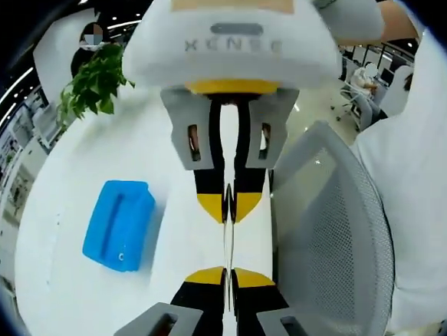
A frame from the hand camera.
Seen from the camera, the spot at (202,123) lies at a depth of 10 cm.
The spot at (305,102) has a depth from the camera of 210 cm.
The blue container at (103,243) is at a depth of 24 cm.
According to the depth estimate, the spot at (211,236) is 26 cm from the camera.
